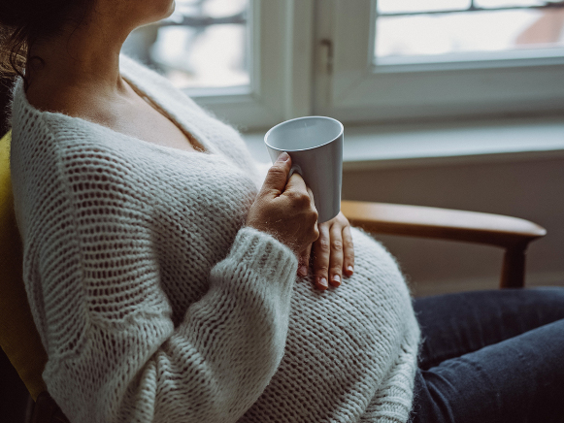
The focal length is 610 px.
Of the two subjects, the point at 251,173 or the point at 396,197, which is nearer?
the point at 251,173

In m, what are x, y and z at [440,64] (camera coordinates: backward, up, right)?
(-1.56, 0.37, 0.40)

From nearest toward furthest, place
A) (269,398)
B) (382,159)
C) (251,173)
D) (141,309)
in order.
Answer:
(141,309) < (269,398) < (251,173) < (382,159)

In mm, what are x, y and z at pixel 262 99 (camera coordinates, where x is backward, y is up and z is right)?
(-1534, 281, -49)

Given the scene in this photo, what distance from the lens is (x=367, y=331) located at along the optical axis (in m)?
0.87

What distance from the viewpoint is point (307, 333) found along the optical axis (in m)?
0.82

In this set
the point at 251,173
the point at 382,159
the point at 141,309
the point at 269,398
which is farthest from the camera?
the point at 382,159

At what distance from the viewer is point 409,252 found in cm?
158

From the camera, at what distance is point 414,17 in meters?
1.54

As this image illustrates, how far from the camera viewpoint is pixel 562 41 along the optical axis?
1.62 meters

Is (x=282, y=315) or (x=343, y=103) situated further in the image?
(x=343, y=103)

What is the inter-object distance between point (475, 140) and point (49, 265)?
3.76 ft

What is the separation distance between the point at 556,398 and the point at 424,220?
15.3 inches

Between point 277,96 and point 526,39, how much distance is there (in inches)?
26.5

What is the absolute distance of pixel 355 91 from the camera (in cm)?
153

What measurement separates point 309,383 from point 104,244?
338 millimetres

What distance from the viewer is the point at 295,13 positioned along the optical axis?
1.41 m

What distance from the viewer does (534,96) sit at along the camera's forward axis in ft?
5.28

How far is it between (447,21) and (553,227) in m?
0.60

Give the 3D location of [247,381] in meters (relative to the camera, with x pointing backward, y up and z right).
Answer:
(-0.72, -0.20, -0.04)

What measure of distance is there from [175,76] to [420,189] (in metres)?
0.68

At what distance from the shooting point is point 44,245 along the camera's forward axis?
68cm

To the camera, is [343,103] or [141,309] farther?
[343,103]
